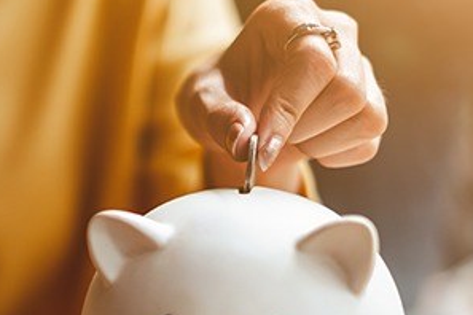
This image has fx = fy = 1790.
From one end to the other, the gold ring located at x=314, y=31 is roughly 2.0 centimetres.
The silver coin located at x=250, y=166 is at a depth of 68.0 centimetres.
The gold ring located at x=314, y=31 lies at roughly 72.0 centimetres from the camera.
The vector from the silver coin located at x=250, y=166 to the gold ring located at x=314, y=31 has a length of 7.6 centimetres.
